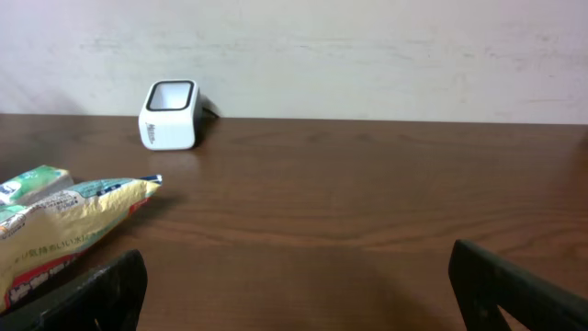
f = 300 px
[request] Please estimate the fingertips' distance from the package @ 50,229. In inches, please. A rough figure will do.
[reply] About 10 inches
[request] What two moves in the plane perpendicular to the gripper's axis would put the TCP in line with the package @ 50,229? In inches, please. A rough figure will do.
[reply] Left by 8 inches, down by 3 inches
